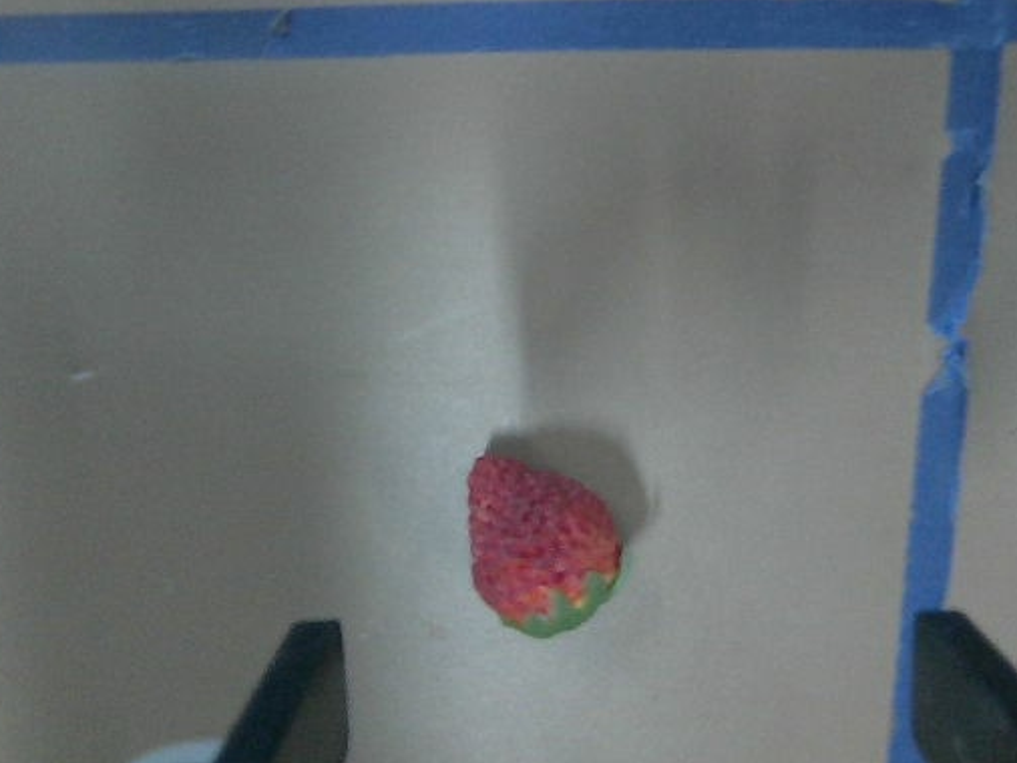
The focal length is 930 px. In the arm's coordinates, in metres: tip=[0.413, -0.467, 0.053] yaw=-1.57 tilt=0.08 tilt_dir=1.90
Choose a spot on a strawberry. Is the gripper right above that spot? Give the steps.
Strawberry: pixel (541, 531)
Where the gripper would land: (623, 564)
Gap right in the picture: about -0.016 m
Gap up in the picture: about 0.009 m
Picture right, in the arm's axes = (cos(yaw), sin(yaw)) = (cos(-1.57), sin(-1.57)) = (0.001, -1.000)
Picture up, in the arm's axes = (-sin(yaw), cos(yaw)) = (1.000, 0.001)
Move = gap right * picture right + gap up * picture up = -0.016 * (0.001, -1.000) + 0.009 * (1.000, 0.001) = (0.009, 0.016) m
New position = tip + move = (0.413, -0.467) + (0.009, 0.016) = (0.422, -0.451) m
Length of the move = sqrt(0.009^2 + 0.016^2) = 0.018 m
Lined up (within 0.02 m)? 0.018 < 0.02, so yes
